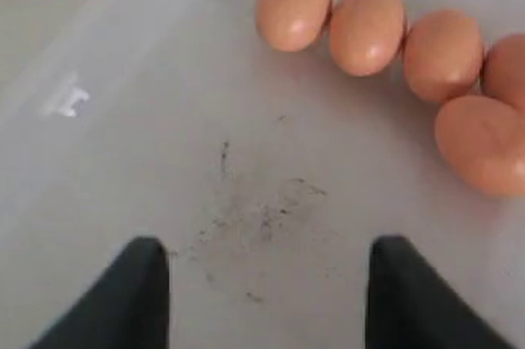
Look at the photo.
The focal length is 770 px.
Robot, how far forward along the approach axis is the brown egg @ [488, 141] from your fingertips (inches)? Round it.

approx. 9 inches

How far to the side of the end effector does the brown egg @ [488, 141] lie (inches)? Round it.

4 inches right

